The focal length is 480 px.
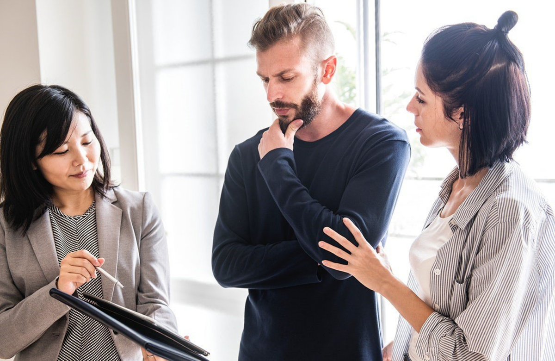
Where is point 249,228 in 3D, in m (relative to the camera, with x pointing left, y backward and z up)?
(0.08, -1.40, -0.14)

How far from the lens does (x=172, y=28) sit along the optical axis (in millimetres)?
2309

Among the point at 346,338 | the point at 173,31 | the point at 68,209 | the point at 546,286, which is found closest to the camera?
the point at 546,286

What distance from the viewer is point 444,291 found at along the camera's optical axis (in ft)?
3.43

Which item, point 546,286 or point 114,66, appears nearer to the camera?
point 546,286

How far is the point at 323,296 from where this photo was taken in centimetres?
129

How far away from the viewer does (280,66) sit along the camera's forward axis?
129 centimetres

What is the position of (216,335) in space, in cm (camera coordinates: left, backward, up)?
(29, -226, -73)

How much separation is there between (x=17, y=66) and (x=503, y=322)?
239 cm

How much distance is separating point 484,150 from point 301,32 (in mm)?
575

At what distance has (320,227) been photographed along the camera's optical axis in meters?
1.15

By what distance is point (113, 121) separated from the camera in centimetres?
261

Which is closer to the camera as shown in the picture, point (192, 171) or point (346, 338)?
point (346, 338)

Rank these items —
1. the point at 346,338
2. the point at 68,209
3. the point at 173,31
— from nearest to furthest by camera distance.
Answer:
the point at 346,338
the point at 68,209
the point at 173,31

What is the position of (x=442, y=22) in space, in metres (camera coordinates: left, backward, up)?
(-0.56, -1.62, 0.53)

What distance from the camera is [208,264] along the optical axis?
229 centimetres

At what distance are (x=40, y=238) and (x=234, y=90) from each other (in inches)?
39.9

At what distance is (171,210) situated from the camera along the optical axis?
2414mm

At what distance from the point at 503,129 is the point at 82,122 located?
3.91 ft

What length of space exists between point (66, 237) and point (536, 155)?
4.84 ft

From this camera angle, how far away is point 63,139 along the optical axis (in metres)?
1.44

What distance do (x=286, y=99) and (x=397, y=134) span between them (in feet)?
1.02

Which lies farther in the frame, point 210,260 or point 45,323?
point 210,260
